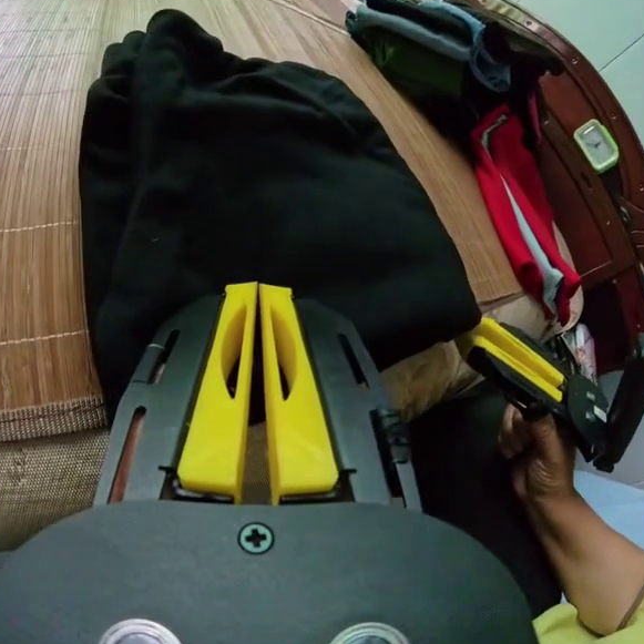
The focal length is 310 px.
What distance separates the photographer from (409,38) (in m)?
0.596

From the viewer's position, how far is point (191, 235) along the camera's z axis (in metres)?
0.164

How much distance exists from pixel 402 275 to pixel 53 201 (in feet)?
0.891

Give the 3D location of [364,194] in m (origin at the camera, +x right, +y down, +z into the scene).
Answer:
(0.040, -0.111, 0.265)

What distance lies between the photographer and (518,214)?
27.03 inches

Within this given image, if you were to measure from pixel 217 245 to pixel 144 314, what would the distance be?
63mm

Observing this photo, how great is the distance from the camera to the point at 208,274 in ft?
0.550

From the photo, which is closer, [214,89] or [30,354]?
[30,354]

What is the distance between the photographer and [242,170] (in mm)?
199

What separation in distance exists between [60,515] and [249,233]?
0.707ft

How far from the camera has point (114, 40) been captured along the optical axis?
8.19 inches

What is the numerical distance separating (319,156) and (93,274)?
0.209 meters

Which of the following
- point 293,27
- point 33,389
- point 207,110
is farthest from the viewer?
point 293,27

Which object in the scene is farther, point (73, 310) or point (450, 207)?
point (450, 207)

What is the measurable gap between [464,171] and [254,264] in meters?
0.763

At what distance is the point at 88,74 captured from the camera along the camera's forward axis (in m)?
0.183

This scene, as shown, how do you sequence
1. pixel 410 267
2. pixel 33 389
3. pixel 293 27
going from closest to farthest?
pixel 33 389, pixel 410 267, pixel 293 27

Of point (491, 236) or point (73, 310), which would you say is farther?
point (491, 236)

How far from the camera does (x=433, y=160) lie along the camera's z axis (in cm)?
59.8

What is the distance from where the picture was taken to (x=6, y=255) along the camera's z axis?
0.126m

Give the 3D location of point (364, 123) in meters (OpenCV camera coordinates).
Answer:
(0.056, -0.219, 0.312)

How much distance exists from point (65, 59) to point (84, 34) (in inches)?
2.46

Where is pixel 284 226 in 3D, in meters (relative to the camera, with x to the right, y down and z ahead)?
(-0.025, -0.065, 0.208)
